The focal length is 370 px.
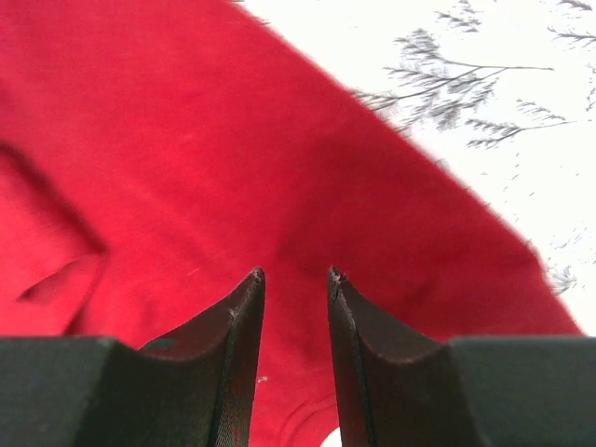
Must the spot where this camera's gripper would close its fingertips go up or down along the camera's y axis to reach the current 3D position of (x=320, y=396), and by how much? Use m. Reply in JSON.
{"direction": "down", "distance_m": 0.074}

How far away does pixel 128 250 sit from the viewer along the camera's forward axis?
192 mm

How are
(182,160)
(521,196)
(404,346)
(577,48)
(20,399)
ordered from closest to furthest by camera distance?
(20,399)
(404,346)
(577,48)
(521,196)
(182,160)

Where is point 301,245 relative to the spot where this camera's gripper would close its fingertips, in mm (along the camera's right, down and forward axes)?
(3, -11, 12)

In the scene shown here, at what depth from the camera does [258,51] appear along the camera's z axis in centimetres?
13.2

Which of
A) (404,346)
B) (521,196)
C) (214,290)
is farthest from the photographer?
(214,290)

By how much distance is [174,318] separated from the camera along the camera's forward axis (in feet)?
0.641

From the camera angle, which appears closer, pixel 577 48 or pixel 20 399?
pixel 20 399

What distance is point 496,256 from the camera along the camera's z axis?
13.8 centimetres

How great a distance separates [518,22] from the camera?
10.8cm

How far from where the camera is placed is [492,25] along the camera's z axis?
0.360 feet

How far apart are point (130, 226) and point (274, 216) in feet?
0.259

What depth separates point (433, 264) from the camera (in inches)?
5.78

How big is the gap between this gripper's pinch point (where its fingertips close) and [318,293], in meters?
0.026

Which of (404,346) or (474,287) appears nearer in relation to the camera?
(404,346)

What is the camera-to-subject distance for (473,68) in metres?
0.116

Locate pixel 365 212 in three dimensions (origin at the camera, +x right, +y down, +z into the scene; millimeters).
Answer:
(27, -6, 148)

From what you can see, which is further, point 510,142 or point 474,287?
point 474,287

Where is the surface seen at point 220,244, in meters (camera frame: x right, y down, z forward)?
(-0.037, 0.008, 0.172)

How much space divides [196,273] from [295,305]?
5.3cm

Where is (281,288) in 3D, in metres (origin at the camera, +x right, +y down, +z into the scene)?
(-0.008, 0.029, 0.173)

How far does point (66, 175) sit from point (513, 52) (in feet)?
0.649

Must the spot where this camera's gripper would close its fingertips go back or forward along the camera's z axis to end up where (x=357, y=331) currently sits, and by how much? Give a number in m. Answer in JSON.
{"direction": "back", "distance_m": 0.066}

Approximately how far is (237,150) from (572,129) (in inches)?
4.66

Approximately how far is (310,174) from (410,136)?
1.61 inches

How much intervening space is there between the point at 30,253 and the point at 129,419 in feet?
0.655

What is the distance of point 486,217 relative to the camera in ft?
0.438
